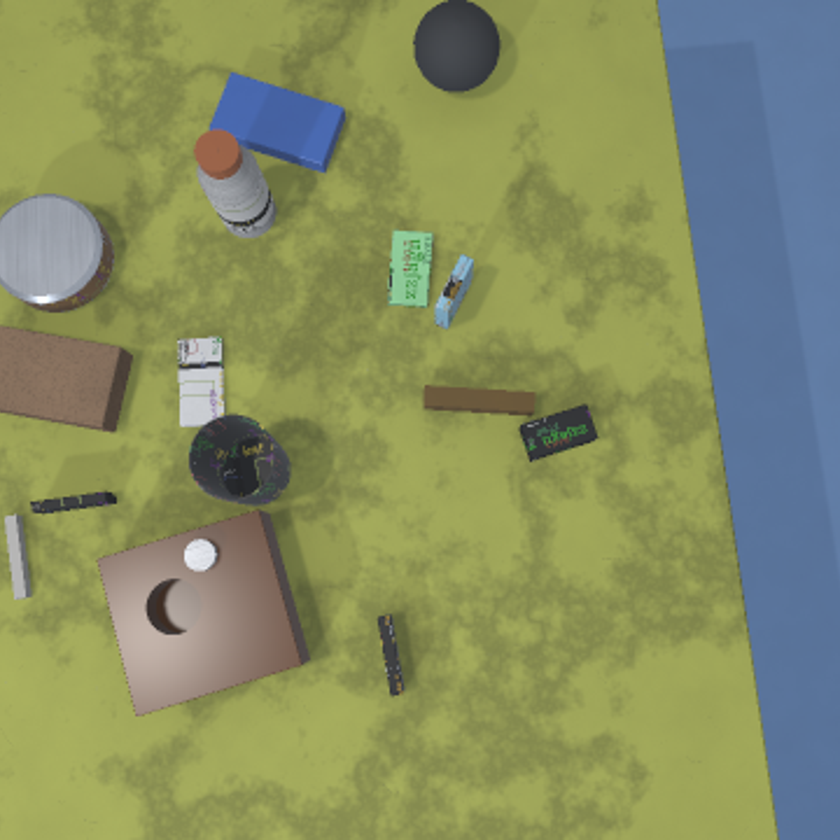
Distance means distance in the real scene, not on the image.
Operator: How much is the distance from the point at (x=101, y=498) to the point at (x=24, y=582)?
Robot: approx. 0.08 m
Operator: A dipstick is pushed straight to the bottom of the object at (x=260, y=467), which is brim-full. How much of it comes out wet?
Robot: approx. 0.08 m
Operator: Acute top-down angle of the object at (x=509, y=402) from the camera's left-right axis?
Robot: approx. 4°
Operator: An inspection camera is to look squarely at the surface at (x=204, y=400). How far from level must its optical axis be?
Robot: approx. 90°
